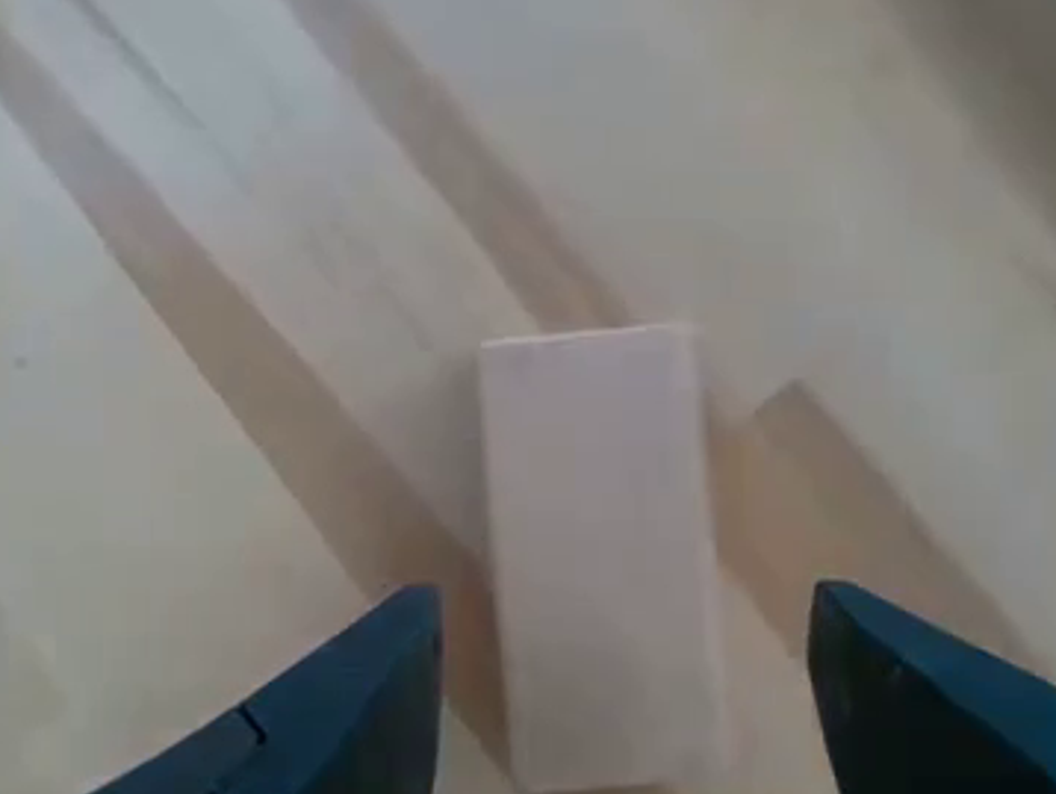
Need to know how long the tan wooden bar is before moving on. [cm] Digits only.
6.6

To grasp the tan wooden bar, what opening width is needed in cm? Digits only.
3.3

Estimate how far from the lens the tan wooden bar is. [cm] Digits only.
14.1

